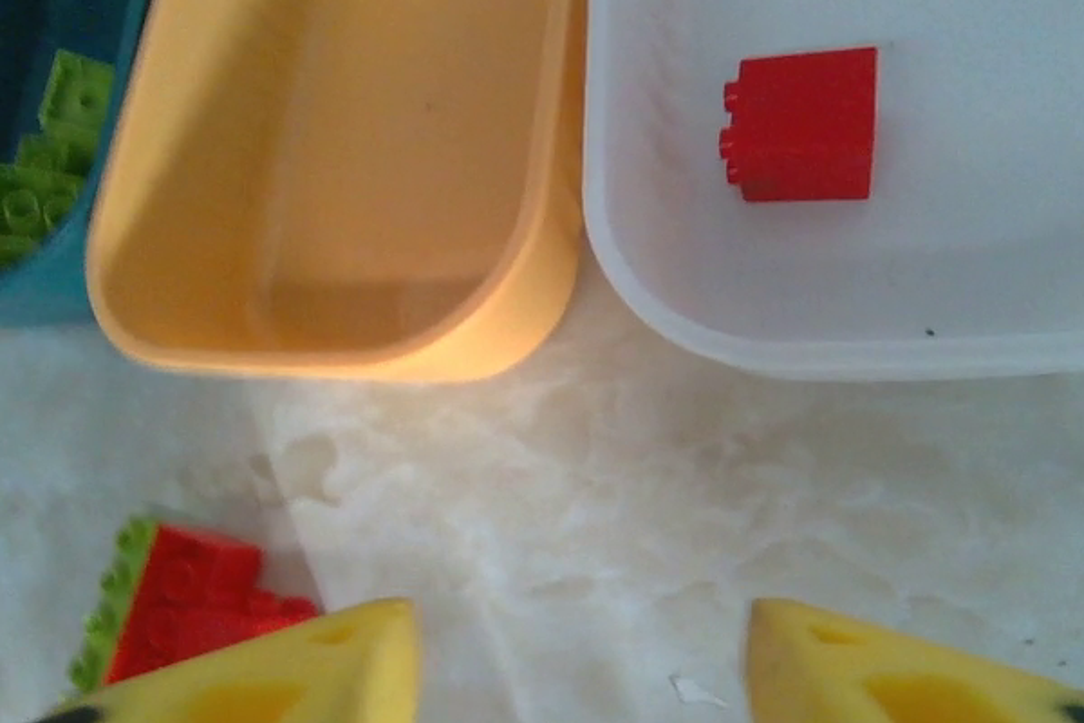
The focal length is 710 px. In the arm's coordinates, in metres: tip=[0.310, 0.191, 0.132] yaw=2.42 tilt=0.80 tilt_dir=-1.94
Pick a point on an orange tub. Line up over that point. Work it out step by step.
Orange tub: pixel (344, 176)
Spot straight below the gripper: (723, 603)
Error right in the image ≈ -0.141 m
Error up in the image ≈ 0.163 m
Image right, in the arm's axes = (cos(yaw), sin(yaw)) = (cos(2.42), sin(2.42)) = (-0.751, 0.661)
Image up, in the arm's axes = (-sin(yaw), cos(yaw)) = (-0.661, -0.751)
Move = error right × image right + error up × image up = -0.141 × (-0.751, 0.661) + 0.163 × (-0.661, -0.751) = (-0.002, -0.216) m
Target = tip + move = (0.310, 0.191) + (-0.002, -0.216) = (0.308, -0.025) m
Length of the move = √((-0.002)² + (-0.216)²) = 0.216 m
Lined up before the move (within 0.02 m)? 0.216 ≥ 0.02, so no
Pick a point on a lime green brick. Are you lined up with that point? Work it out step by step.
Lime green brick: pixel (105, 620)
Spot straight below the gripper: (723, 603)
Error right in the image ≈ -0.222 m
Error up in the image ≈ -0.009 m
Image right, in the arm's axes = (cos(yaw), sin(yaw)) = (cos(2.42), sin(2.42)) = (-0.751, 0.661)
Image up, in the arm's axes = (-sin(yaw), cos(yaw)) = (-0.661, -0.751)
Move = error right × image right + error up × image up = -0.222 × (-0.751, 0.661) + (-0.009) × (-0.661, -0.751) = (0.173, -0.140) m
Target = tip + move = (0.310, 0.191) + (0.173, -0.140) = (0.483, 0.051) m
Length of the move = √(0.173² + (-0.140)²) = 0.223 m
Lined up (within 0.02 m)? 0.223 ≥ 0.02, so no
